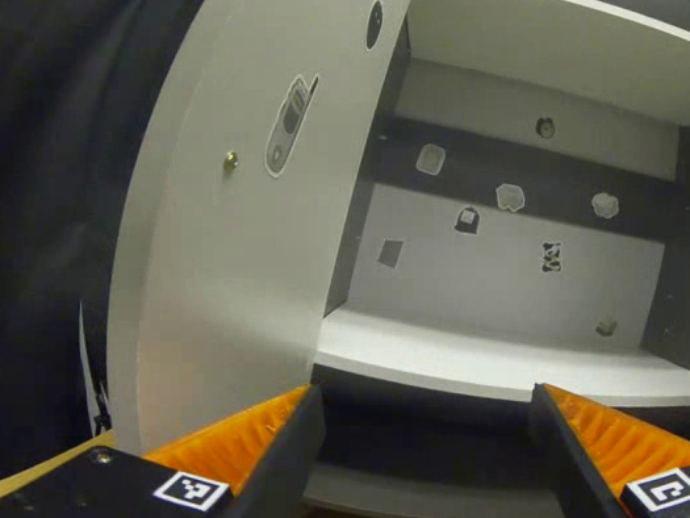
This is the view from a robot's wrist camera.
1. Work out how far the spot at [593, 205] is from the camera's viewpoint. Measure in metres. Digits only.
0.560
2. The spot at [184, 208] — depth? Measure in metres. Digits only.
0.128
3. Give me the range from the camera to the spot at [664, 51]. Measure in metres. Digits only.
0.329
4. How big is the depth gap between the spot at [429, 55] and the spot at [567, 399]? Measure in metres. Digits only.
0.430
